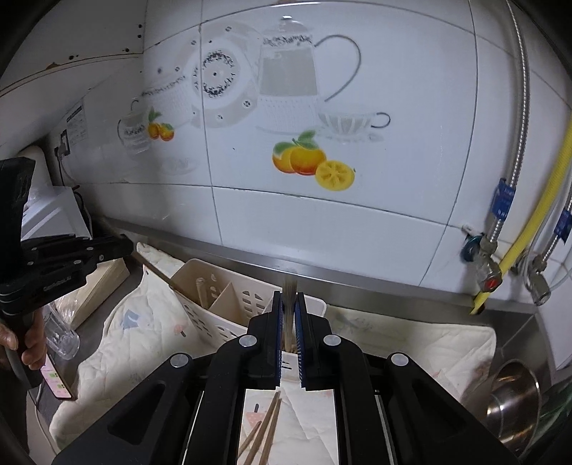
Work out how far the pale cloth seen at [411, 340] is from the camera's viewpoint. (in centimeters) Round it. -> 29 centimeters
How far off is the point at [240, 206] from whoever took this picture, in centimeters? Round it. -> 31 centimeters
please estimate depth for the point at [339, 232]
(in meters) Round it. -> 0.29 meters
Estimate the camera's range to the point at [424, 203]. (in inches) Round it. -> 9 inches
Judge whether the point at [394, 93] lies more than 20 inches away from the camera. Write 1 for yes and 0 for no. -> 0
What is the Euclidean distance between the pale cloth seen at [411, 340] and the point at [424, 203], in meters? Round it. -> 0.22 meters
